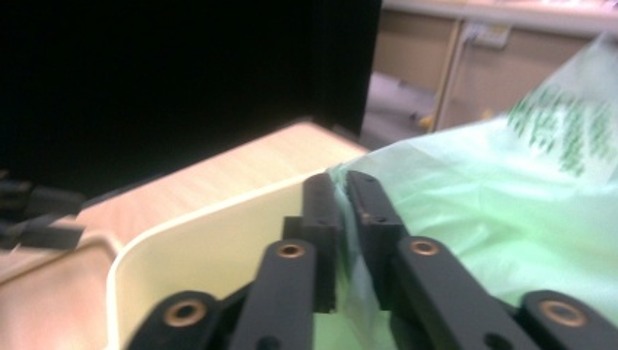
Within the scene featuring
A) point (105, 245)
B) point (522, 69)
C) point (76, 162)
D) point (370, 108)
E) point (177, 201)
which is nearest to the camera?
point (105, 245)

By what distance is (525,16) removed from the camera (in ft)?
3.84

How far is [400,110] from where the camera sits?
218.1 cm

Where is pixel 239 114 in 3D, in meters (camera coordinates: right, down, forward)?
(-0.311, -0.275, 1.432)

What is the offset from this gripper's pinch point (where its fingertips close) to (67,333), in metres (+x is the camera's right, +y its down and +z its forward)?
(-0.215, 0.129, 0.158)

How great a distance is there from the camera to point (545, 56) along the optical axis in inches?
46.88

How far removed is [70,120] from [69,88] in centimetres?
10.5

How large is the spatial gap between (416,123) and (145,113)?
155.4 cm

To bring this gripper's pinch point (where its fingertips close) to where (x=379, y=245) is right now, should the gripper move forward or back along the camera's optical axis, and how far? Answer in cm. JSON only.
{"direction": "back", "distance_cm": 3.7}

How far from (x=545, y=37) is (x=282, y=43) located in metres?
1.02

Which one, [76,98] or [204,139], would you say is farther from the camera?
[204,139]

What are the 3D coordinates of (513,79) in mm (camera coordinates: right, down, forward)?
(851, -398, 1305)

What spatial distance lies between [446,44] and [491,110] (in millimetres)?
362

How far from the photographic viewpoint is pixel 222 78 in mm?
1289

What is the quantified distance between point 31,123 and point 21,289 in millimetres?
923

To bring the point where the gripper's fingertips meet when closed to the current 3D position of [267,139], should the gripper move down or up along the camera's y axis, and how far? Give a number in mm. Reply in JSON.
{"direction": "up", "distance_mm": 69}

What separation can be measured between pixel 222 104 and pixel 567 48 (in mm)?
1328

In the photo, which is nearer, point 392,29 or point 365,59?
point 365,59

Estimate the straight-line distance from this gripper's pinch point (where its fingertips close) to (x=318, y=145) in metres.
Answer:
0.43

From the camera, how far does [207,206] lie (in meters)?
0.41

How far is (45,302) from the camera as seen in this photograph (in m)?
0.29

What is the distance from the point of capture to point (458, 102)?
1530 millimetres

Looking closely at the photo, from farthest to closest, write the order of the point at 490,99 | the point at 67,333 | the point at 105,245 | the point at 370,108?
the point at 370,108 → the point at 490,99 → the point at 105,245 → the point at 67,333

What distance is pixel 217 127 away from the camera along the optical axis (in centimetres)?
139.2

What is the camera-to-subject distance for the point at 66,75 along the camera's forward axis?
0.97m

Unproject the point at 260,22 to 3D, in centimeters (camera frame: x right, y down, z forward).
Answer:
(-19.4, -61.3, 126.8)

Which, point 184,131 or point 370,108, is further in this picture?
point 370,108
